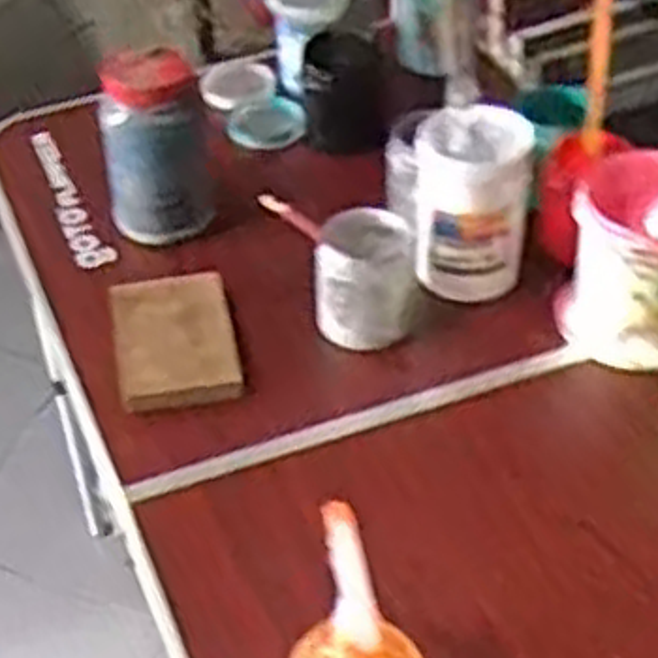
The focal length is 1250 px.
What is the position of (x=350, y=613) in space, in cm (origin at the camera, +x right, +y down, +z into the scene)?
(1.3, 17.5, 76.3)

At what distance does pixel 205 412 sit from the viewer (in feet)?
3.47

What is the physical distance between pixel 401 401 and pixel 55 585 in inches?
34.11

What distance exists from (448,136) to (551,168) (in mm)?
99

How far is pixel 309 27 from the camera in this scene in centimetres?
139.9

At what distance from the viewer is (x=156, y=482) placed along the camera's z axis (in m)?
0.99

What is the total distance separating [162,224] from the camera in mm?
1229

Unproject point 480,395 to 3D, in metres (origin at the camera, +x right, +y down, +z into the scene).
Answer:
(0.128, 0.057, 1.075)

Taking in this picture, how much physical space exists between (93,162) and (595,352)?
52.8 centimetres

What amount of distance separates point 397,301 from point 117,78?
32.4cm

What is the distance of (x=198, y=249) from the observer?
4.090ft

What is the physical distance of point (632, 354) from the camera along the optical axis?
1079mm

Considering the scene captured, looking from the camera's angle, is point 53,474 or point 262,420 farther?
point 53,474

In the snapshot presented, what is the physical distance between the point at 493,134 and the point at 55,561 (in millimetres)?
959

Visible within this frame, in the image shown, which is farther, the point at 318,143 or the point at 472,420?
the point at 318,143

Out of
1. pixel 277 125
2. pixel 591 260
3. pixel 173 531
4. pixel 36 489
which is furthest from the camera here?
pixel 36 489

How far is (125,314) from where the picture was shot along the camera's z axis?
1.14m

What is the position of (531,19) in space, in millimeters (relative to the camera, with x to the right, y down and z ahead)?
(250, -385, 1604)

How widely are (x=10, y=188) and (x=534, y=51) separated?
0.68m

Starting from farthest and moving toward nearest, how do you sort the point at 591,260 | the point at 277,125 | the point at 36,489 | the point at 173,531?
the point at 36,489 > the point at 277,125 > the point at 591,260 > the point at 173,531

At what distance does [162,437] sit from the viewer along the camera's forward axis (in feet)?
3.43

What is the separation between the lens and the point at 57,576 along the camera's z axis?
5.709 ft

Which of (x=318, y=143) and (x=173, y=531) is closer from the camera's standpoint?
(x=173, y=531)
